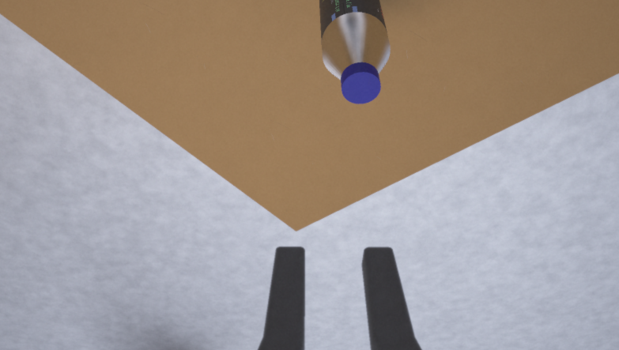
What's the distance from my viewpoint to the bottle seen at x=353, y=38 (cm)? 37.4 centimetres.
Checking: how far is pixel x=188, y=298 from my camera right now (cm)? The depth is 229.0 centimetres.
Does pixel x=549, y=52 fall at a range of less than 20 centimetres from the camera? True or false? false
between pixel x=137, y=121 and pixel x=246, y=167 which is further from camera Pixel x=137, y=121 is deeper.
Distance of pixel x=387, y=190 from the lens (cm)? About 174.1 centimetres from the camera.
